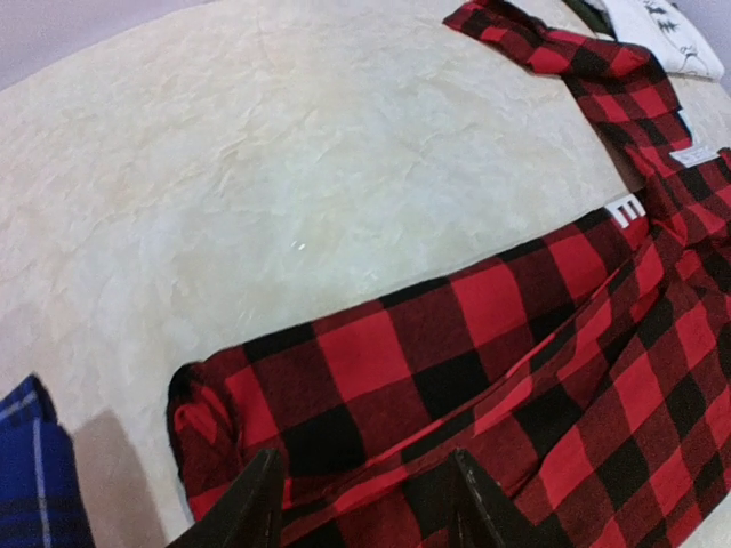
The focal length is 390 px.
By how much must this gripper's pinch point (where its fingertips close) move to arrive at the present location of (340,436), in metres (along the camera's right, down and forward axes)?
(-0.012, 0.034, 0.095)

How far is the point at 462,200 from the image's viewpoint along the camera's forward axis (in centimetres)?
25.5

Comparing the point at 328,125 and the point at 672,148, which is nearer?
the point at 328,125

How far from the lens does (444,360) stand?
0.671 feet

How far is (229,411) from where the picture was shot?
18.4 centimetres

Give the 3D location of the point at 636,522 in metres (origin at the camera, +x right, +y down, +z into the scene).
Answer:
(0.180, 0.167, 0.173)

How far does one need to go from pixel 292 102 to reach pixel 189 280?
15.4 centimetres

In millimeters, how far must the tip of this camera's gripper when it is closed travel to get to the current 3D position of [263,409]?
105

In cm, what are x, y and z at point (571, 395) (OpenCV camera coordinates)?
(12.9, 7.9, 20.8)

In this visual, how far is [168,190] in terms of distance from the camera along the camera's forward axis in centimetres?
24.0

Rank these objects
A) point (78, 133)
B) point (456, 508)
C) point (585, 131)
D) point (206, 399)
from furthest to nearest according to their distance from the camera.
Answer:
point (585, 131)
point (78, 133)
point (206, 399)
point (456, 508)

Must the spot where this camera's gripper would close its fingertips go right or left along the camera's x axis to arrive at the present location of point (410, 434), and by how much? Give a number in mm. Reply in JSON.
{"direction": "right", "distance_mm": 24}

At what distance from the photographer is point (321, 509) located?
161 millimetres

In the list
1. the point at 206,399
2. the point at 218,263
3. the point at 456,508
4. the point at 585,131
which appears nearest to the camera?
the point at 456,508

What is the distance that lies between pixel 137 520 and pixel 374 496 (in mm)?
139

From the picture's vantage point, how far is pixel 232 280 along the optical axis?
223 millimetres

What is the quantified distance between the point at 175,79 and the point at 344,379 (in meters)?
0.277

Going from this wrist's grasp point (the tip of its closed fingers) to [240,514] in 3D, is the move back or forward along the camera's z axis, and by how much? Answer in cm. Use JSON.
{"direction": "back", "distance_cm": 3.1}

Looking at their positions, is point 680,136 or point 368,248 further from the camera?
point 680,136

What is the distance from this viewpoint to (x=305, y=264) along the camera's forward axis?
0.230 m

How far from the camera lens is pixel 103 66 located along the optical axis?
0.927 ft

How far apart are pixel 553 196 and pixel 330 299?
0.595 feet

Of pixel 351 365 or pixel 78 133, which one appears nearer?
pixel 351 365

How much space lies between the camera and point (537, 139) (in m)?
0.284

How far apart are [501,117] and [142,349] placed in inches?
12.25

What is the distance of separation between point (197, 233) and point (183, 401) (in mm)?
105

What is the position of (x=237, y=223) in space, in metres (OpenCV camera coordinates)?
(-0.079, -0.028, 0.236)
